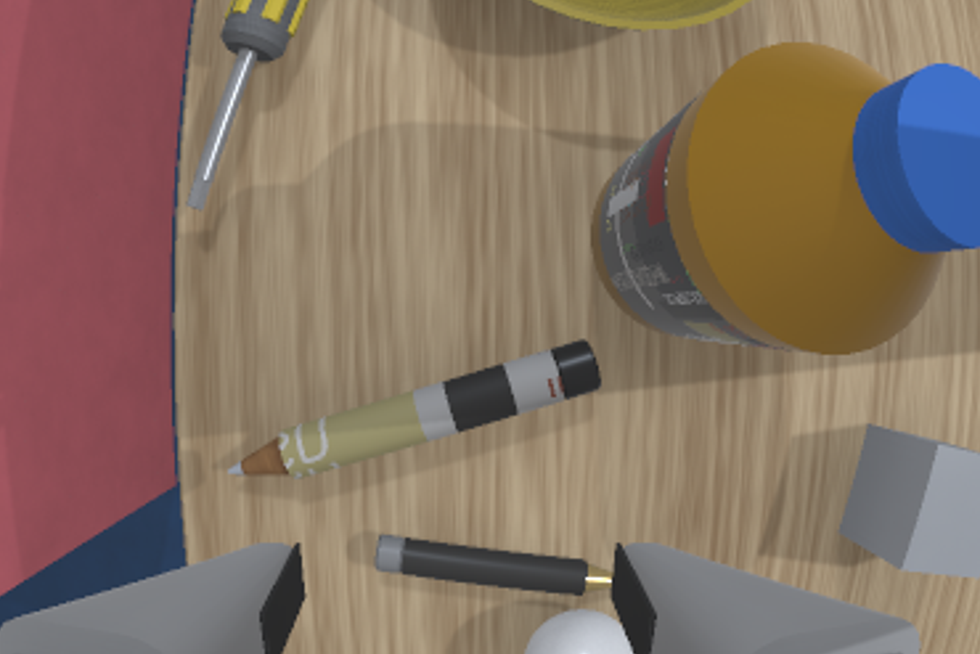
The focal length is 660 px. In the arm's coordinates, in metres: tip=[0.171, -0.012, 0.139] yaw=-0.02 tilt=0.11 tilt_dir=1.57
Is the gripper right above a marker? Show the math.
Marker: pixel (427, 414)
Going straight down, the gripper lands at: (458, 441)
Offset right in the image ≈ -0.010 m
Offset up in the image ≈ 0.012 m
Image right, in the arm's axes = (cos(yaw), sin(yaw)) = (cos(-0.02), sin(-0.02)) = (1.000, -0.020)
Image up, in the arm's axes = (-sin(yaw), cos(yaw)) = (0.020, 1.000)
Move = offset right * image right + offset up * image up = -0.010 * (1.000, -0.020) + 0.012 * (0.020, 1.000) = (-0.010, 0.012) m
Goal = tip + move = (0.171, -0.012) + (-0.010, 0.012) = (0.161, 0.000) m
Distance to move = sqrt((-0.010)^2 + 0.012^2) = 0.016 m
Lined up (within 0.02 m)? 0.016 < 0.02, so yes
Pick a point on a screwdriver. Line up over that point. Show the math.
Screwdriver: pixel (268, 6)
Going straight down, the gripper lands at: (458, 441)
Offset right in the image ≈ -0.063 m
Offset up in the image ≈ 0.148 m
Image right, in the arm's axes = (cos(yaw), sin(yaw)) = (cos(-0.02), sin(-0.02)) = (1.000, -0.020)
Image up, in the arm's axes = (-sin(yaw), cos(yaw)) = (0.020, 1.000)
Move = offset right * image right + offset up * image up = -0.063 * (1.000, -0.020) + 0.148 * (0.020, 1.000) = (-0.060, 0.149) m
Goal = tip + move = (0.171, -0.012) + (-0.060, 0.149) = (0.111, 0.137) m
Distance to move = sqrt((-0.060)^2 + 0.149^2) = 0.161 m
Lined up to begin with (within 0.02 m)? 0.161 >= 0.02, so no
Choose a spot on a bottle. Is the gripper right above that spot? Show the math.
Bottle: pixel (806, 202)
Going straight down, the gripper lands at: (458, 441)
Offset right in the image ≈ 0.061 m
Offset up in the image ≈ 0.064 m
Image right, in the arm's axes = (cos(yaw), sin(yaw)) = (cos(-0.02), sin(-0.02)) = (1.000, -0.020)
Image up, in the arm's axes = (-sin(yaw), cos(yaw)) = (0.020, 1.000)
Move = offset right * image right + offset up * image up = 0.061 * (1.000, -0.020) + 0.064 * (0.020, 1.000) = (0.062, 0.063) m
Goal = tip + move = (0.171, -0.012) + (0.062, 0.063) = (0.233, 0.051) m
Distance to move = sqrt(0.062^2 + 0.063^2) = 0.088 m
Lined up (within 0.02 m)? 0.088 >= 0.02, so no
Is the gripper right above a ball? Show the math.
Ball: pixel (578, 650)
Going straight down, the gripper lands at: (458, 441)
Offset right in the image ≈ 0.038 m
Offset up in the image ≈ -0.063 m
Image right, in the arm's axes = (cos(yaw), sin(yaw)) = (cos(-0.02), sin(-0.02)) = (1.000, -0.020)
Image up, in the arm's axes = (-sin(yaw), cos(yaw)) = (0.020, 1.000)
Move = offset right * image right + offset up * image up = 0.038 * (1.000, -0.020) + (-0.063) * (0.020, 1.000) = (0.037, -0.064) m
Goal = tip + move = (0.171, -0.012) + (0.037, -0.064) = (0.208, -0.076) m
Distance to move = sqrt(0.037^2 + (-0.064)^2) = 0.074 m
Lined up (within 0.02 m)? 0.074 >= 0.02, so no
